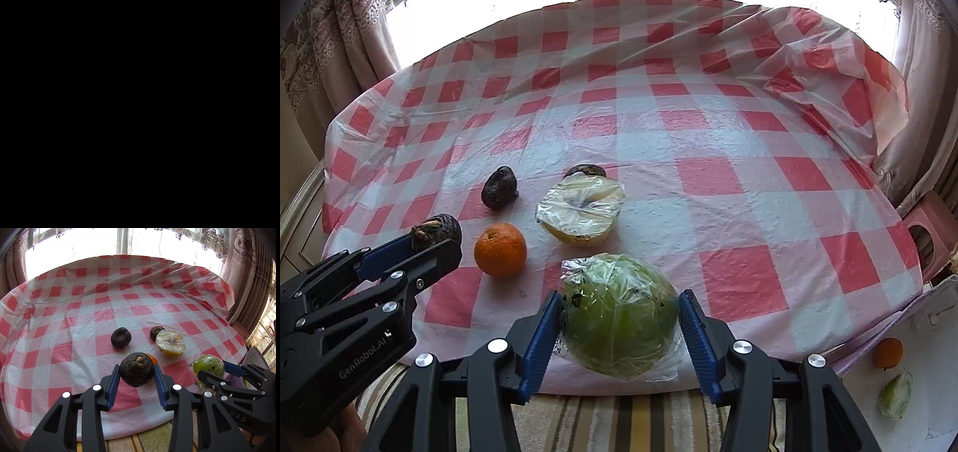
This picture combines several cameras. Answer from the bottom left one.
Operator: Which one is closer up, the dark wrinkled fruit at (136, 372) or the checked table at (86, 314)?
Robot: the dark wrinkled fruit
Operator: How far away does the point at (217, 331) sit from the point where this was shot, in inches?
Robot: about 11.1 in
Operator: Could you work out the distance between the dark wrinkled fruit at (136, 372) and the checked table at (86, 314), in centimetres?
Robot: about 26.8 cm
